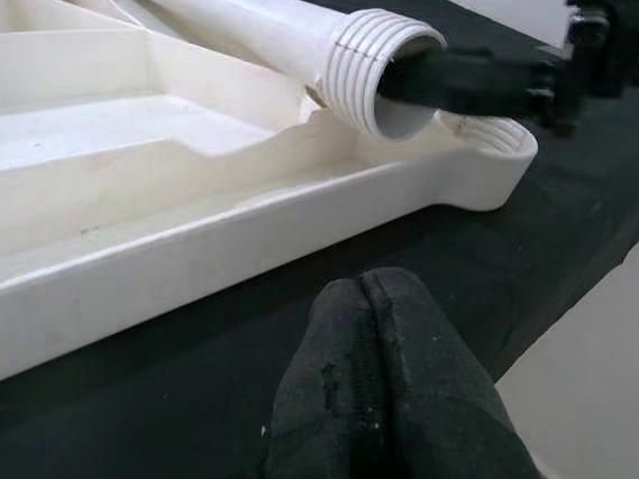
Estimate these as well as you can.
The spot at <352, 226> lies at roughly 210 mm from the camera.
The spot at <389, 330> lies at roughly 71 mm from the camera.
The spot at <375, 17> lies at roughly 178 mm from the camera.
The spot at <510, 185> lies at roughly 252 mm from the camera.
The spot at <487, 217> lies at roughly 263 mm from the camera.
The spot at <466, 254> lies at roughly 234 mm from the camera.
